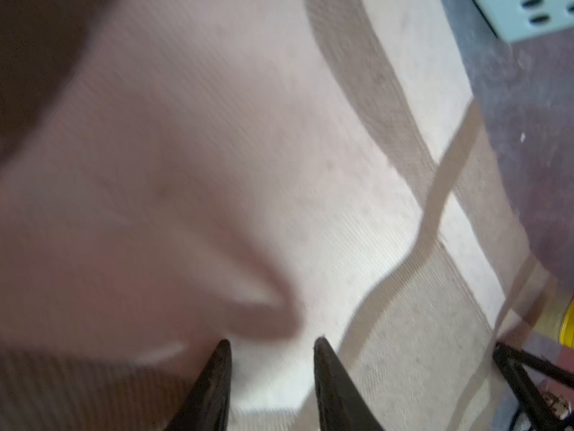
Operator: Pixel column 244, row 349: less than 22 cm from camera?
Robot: yes
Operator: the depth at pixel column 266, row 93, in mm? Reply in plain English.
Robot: In this image, the depth of pixel column 266, row 93 is roughly 85 mm.
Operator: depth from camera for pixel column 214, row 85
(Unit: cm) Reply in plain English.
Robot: Pixel column 214, row 85 appears at a camera distance of 7.7 cm.
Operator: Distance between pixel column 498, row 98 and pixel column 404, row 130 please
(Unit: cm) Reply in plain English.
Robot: The 3D distance between pixel column 498, row 98 and pixel column 404, row 130 comes to 11.8 cm.
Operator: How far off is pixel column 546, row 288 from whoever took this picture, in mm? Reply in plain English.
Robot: Pixel column 546, row 288 sits 350 mm from the camera.
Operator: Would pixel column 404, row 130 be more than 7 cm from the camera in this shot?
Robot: yes
